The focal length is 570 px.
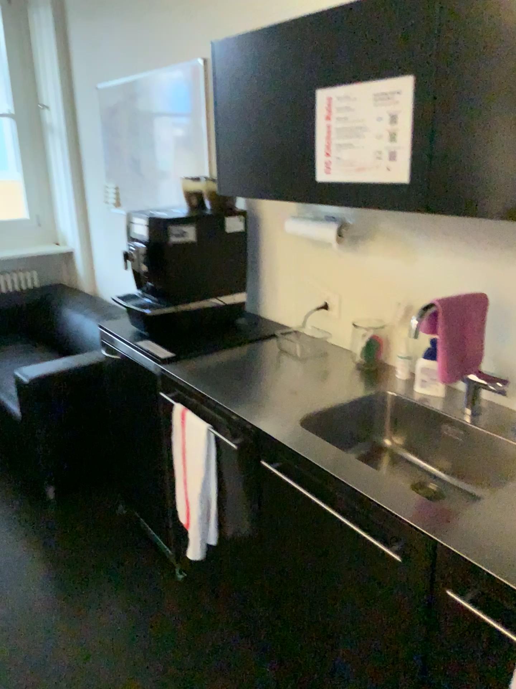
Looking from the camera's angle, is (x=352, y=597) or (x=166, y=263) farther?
(x=166, y=263)

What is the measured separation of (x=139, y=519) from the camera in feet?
8.31

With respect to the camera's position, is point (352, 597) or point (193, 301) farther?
point (193, 301)

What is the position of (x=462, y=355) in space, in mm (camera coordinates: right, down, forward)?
(517, 46, 1439)

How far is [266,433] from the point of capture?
1.49 meters

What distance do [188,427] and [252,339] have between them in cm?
60

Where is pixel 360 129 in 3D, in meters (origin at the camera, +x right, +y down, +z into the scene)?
(0.24, -0.49, 1.34)

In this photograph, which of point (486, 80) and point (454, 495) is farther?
point (454, 495)

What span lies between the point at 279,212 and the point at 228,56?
0.65 metres

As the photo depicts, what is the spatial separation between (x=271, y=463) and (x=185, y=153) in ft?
5.67

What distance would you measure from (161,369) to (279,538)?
720mm

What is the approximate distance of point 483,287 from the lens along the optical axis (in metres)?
1.53

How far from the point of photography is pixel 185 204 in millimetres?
2410

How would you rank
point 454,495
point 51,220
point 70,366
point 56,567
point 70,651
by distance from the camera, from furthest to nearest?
point 51,220, point 70,366, point 56,567, point 70,651, point 454,495

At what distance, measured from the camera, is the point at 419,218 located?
157 cm

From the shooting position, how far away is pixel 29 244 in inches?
170

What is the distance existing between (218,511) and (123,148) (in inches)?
90.2

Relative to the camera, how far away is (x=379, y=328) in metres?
1.91

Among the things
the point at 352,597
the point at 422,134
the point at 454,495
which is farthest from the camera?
the point at 454,495

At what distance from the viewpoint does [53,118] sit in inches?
159

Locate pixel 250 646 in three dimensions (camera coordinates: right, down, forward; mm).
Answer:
(-23, 1014, 1880)

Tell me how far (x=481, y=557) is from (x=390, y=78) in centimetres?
98

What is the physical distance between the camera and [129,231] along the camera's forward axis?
335 cm
